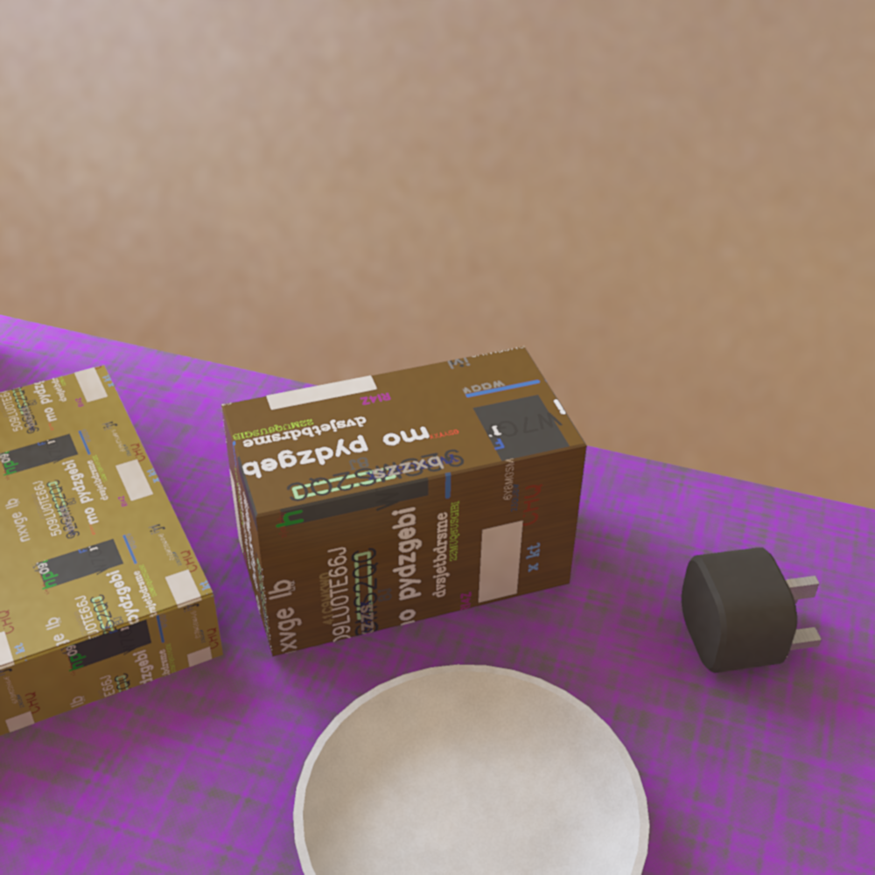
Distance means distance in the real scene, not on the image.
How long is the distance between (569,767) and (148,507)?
0.634ft

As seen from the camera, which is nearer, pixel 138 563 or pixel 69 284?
pixel 138 563

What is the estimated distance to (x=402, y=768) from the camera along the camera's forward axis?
1.435 ft

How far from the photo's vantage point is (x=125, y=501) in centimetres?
49.2

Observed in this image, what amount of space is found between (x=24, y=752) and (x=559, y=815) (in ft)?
0.637

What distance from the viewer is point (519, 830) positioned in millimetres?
420

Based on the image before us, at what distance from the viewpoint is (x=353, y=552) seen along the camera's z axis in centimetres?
45.5

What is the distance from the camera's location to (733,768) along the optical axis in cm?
44.5

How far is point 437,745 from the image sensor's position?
44.4 cm

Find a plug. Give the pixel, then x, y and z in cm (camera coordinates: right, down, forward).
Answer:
(744, 610), at (11.3, 6.4, 45.3)

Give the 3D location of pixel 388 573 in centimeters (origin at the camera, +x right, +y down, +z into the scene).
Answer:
(-1.9, 5.2, 46.9)

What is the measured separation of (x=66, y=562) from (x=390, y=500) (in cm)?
12.9

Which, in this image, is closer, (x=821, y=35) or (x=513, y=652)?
(x=513, y=652)

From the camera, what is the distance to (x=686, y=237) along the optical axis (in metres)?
0.727

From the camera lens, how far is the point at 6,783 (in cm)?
43.6

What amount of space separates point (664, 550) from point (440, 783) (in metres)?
0.152

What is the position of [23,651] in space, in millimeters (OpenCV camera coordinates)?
(-147, 76, 435)

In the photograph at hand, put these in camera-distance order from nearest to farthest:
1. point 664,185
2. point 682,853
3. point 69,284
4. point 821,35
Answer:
point 682,853
point 821,35
point 664,185
point 69,284
